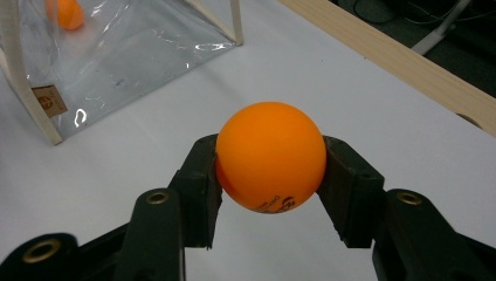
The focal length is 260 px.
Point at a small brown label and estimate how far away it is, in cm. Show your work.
Location: (47, 95)
Edge pixels: (43, 87), (57, 114)
Size in pixels = sqrt((57 - 43)^2 + (114 - 87)^2) = 30 px
Actual size ≈ 2.8 cm
Distance from the camera = focal length * actual size / size in pixels = 260 * 2.8 / 30 = 24.3 cm
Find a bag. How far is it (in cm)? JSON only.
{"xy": [91, 52], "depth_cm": 32.2}
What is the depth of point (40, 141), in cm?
25.7
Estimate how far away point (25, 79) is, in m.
0.212
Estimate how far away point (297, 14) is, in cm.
37.9
